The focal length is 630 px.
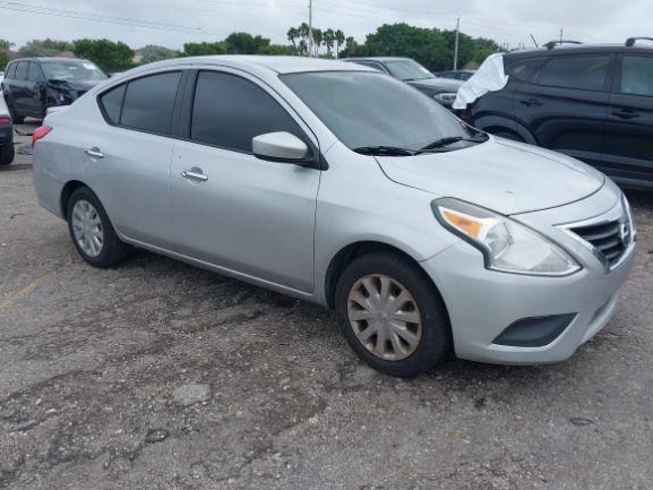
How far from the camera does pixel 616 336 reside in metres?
3.72

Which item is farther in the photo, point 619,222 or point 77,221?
point 77,221

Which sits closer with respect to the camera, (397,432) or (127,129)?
(397,432)

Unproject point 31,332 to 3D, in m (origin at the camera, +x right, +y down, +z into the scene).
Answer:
(-1.82, 0.54, 3.95)

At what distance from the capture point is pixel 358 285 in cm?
327

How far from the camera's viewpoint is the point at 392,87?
170 inches

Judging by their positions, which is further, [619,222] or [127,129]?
[127,129]

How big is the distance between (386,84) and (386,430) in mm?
2442

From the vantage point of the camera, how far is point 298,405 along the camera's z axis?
308 centimetres

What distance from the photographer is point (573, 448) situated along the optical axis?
2.72 meters

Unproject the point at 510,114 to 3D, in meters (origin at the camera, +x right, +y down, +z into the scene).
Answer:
(2.02, -1.43, 6.93)

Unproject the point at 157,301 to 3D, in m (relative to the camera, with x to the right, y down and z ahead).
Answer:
(-1.16, 0.39, 4.39)

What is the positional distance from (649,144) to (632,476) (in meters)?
4.52

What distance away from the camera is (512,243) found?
2861 mm

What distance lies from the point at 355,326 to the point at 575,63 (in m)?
4.77

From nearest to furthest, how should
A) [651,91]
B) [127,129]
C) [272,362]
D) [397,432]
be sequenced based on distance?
[397,432] → [272,362] → [127,129] → [651,91]

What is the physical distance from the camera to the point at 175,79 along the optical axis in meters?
4.31

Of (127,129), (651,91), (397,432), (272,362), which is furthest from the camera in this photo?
(651,91)

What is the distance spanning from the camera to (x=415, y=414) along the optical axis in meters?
2.99

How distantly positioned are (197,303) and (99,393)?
3.89 ft

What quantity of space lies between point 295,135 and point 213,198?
67 centimetres

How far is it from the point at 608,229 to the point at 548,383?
0.84 meters

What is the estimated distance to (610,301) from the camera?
327 cm
